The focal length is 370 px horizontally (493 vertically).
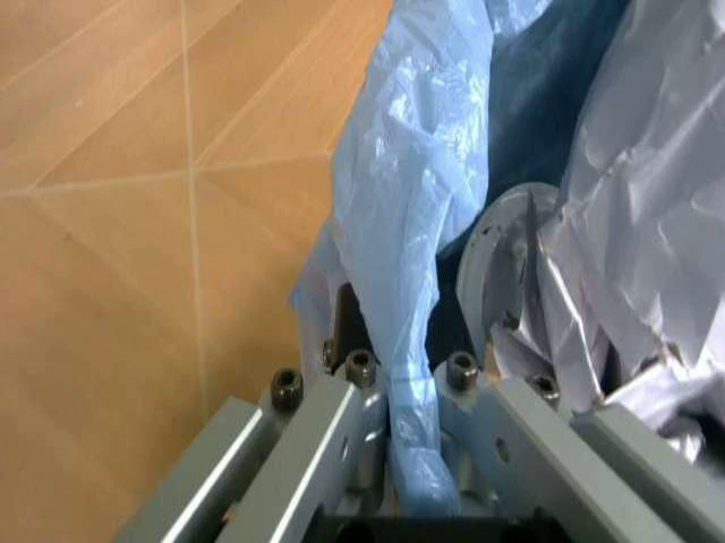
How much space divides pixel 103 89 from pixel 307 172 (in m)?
0.343

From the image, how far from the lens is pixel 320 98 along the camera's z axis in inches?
25.72

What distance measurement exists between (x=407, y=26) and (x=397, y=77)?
22 millimetres

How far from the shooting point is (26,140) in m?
0.530

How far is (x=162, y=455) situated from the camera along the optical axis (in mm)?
413

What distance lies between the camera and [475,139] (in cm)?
13.5

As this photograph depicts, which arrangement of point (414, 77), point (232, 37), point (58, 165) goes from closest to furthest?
point (414, 77) → point (58, 165) → point (232, 37)

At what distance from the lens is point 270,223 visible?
21.40 inches

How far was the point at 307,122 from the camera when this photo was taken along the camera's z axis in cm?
62.8

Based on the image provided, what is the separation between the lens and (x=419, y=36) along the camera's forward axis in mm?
145

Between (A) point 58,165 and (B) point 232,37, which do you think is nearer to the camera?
(A) point 58,165

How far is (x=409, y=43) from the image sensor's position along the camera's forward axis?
0.471ft

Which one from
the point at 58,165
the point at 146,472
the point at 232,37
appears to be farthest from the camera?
the point at 232,37

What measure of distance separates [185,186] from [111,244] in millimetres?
114

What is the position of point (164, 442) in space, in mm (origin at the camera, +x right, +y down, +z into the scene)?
(-223, 145, 418)

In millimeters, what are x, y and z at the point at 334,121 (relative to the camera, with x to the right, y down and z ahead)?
(-44, -199, 639)

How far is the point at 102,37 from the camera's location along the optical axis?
62.6 cm

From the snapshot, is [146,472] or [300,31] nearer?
[146,472]

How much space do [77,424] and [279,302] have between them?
9.73 inches

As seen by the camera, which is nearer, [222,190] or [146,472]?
[146,472]

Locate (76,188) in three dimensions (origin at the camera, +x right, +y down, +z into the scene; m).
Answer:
(-0.401, -0.091, 0.515)

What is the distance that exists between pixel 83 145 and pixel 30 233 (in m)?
0.123

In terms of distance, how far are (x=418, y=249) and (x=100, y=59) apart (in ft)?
2.340
